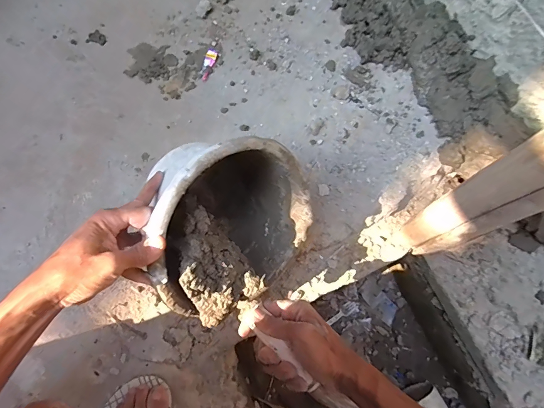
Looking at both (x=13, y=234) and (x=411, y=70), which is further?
(x=411, y=70)

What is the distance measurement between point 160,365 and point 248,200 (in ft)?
0.97

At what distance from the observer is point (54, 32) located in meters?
0.65

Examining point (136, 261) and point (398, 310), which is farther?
point (398, 310)

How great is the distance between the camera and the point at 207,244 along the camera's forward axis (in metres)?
0.38

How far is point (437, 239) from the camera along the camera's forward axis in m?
0.50

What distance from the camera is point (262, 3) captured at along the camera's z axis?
0.71 m

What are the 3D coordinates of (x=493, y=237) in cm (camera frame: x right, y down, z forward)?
(38.4, 5.8, 60.0)

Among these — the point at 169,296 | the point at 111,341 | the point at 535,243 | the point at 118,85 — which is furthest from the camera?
the point at 118,85

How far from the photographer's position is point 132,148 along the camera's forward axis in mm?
607

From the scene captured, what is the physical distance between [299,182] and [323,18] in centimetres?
46.4

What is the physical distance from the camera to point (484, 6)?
597mm

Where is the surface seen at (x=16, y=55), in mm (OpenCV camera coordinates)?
(-518, -303, 637)

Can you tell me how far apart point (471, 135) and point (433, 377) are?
0.52m

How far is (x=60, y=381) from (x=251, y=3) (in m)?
0.79

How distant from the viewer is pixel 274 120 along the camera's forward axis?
631mm

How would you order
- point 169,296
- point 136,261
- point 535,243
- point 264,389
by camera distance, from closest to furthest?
1. point 136,261
2. point 169,296
3. point 535,243
4. point 264,389

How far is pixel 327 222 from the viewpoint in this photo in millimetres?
585

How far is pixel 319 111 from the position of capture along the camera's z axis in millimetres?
642

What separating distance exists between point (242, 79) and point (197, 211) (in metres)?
0.37

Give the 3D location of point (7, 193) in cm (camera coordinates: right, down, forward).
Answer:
(-47.9, -1.8, 56.9)

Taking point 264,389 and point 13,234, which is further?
point 264,389

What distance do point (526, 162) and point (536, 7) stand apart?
0.38 meters
